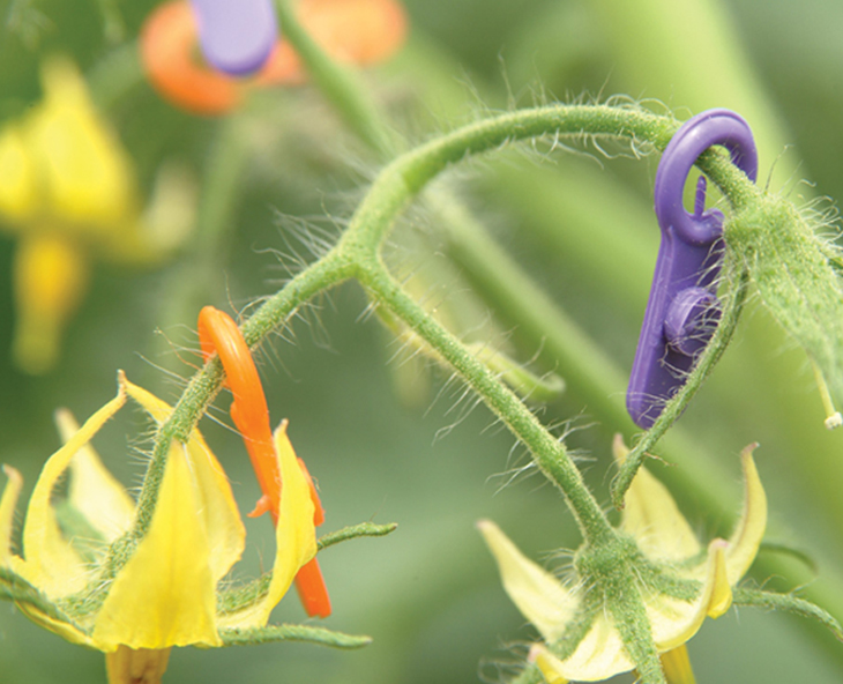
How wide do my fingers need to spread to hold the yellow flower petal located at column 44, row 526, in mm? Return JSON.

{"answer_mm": 5}

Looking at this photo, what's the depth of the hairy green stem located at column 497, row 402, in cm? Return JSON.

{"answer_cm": 8}

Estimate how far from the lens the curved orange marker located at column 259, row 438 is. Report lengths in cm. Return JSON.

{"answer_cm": 8}

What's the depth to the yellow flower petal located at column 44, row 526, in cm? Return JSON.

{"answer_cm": 9}

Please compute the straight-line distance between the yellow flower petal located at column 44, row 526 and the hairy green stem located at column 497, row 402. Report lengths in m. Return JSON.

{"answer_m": 0.03}

